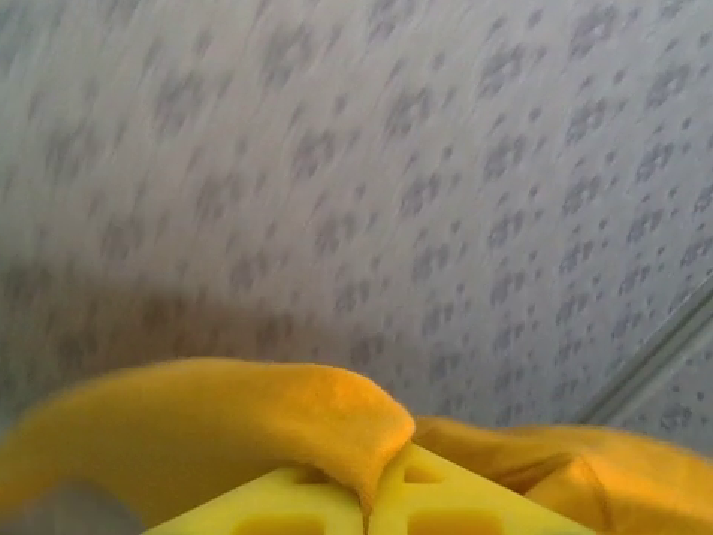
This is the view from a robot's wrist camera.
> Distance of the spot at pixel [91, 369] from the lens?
Maybe 56.0 cm.
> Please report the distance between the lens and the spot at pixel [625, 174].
The camera is 61.3 cm from the spot at pixel [625, 174].
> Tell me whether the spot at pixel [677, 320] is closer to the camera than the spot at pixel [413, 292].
No.
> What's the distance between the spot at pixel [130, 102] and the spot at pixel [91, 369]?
Somewhere around 27.4 cm.
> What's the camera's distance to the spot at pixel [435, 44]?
It's roughly 46.2 cm from the lens.
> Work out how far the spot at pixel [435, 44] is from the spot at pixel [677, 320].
56.4 cm
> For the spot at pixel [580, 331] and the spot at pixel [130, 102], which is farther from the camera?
The spot at pixel [580, 331] is the farther one.
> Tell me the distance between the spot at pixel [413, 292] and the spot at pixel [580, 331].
Just about 27.4 cm.
